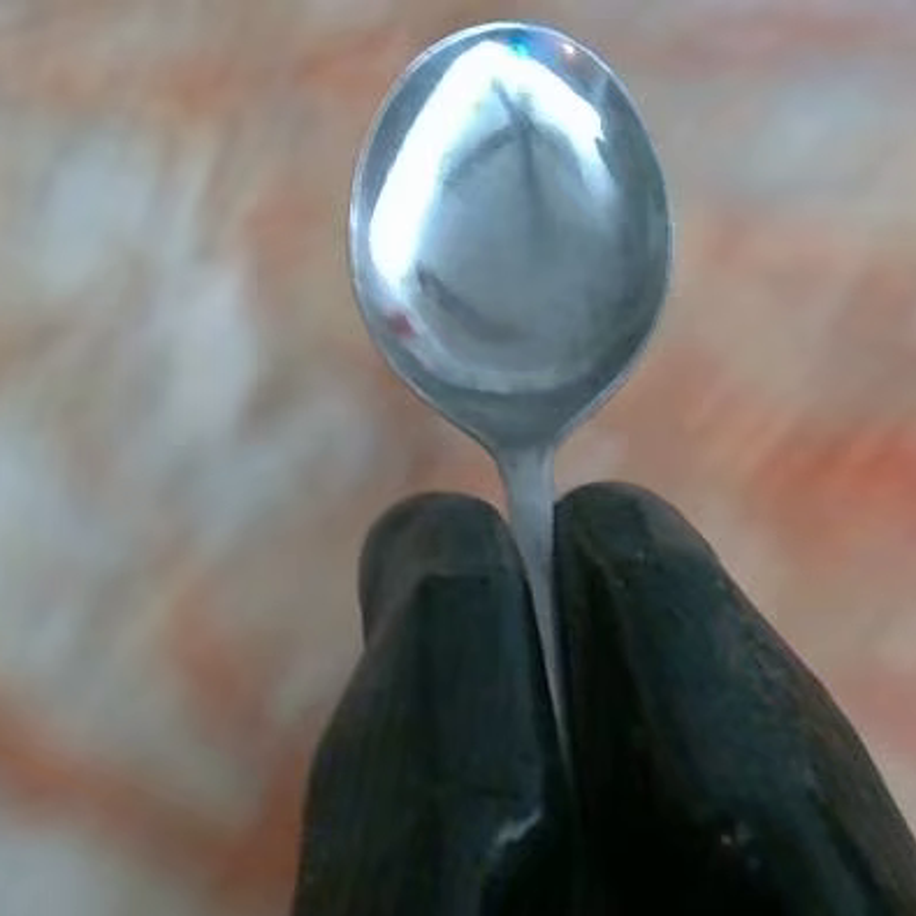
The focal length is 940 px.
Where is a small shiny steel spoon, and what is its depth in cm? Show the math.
Location: (511, 223)
Opposite edges: (354, 285), (627, 369)
Apparent span = √((627 - 354)² + (369 - 285)²) = 286 px
Real span ≈ 3.6 cm
Depth = focal length × real span / apparent span = 940 × 3.6 / 286 = 11.8 cm
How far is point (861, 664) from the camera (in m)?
0.151
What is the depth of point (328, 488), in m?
0.172
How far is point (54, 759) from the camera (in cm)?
13.5
